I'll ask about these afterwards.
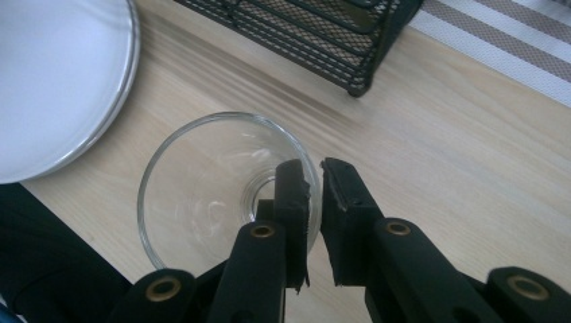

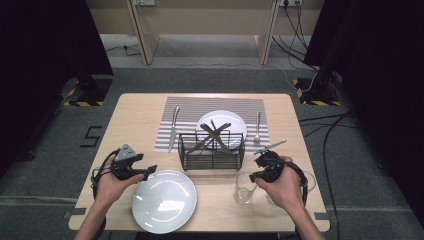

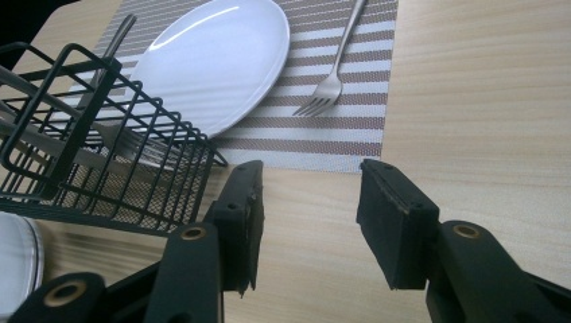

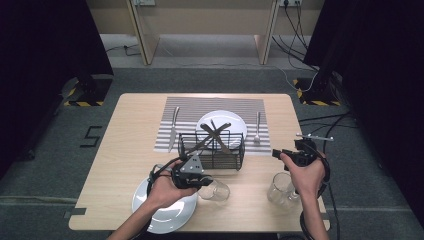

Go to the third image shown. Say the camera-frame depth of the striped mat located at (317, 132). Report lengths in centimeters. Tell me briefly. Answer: Somewhere near 24.1 cm.
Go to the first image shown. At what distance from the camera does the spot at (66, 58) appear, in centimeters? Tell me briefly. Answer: The spot at (66, 58) sits about 24.6 cm away.
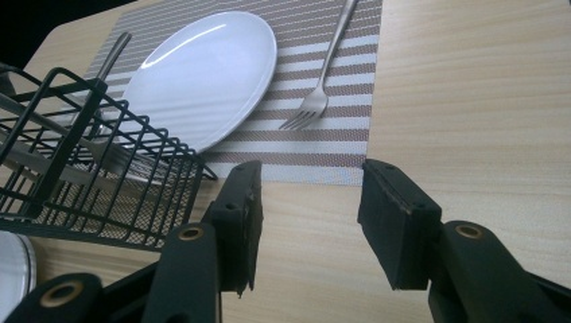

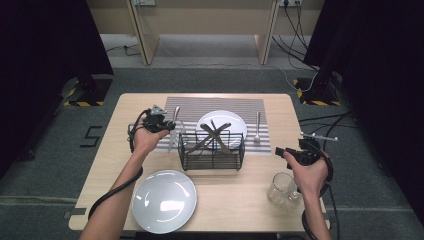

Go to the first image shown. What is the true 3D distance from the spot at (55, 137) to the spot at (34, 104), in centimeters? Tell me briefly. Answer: About 4.6 cm apart.
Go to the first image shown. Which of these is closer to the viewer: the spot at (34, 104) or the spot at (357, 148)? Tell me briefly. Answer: Should be the spot at (357, 148).
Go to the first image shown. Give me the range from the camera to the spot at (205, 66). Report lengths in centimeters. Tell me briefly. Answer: I'd say 23.0 cm.
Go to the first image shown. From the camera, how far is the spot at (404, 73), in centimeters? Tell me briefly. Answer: That's 20.2 cm.
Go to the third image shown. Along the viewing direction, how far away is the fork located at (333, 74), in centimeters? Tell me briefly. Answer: 25.8 cm.
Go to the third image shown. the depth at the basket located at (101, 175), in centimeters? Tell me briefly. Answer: Roughly 15.2 cm from the viewpoint.
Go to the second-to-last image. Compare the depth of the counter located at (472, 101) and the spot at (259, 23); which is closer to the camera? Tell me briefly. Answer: The closer one is the counter located at (472, 101).
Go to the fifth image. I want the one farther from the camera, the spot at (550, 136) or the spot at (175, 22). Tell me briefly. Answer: The more distant is the spot at (175, 22).
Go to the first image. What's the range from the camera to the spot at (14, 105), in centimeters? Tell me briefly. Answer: I'd say 24.7 cm.
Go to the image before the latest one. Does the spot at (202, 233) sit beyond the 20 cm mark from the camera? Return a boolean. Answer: false
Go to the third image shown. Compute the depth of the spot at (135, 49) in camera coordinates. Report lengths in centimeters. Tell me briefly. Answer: The depth is 40.7 cm.
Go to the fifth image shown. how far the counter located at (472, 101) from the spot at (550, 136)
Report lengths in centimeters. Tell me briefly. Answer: approx 5.0 cm
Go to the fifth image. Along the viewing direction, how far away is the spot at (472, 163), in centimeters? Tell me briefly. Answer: About 19.1 cm from the camera.
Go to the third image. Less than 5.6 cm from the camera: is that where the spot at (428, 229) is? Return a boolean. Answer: false
